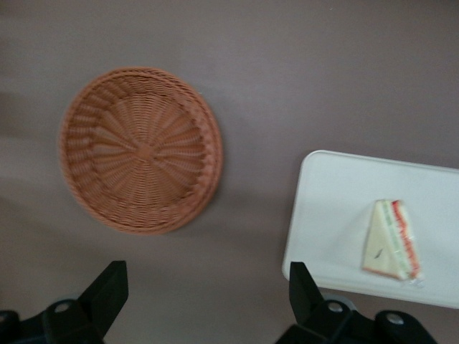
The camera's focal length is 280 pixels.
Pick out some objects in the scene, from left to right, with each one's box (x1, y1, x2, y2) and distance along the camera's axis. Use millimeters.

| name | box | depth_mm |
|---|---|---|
| brown wicker basket | [60, 67, 222, 234] | 522 |
| white tray | [283, 150, 459, 308] | 526 |

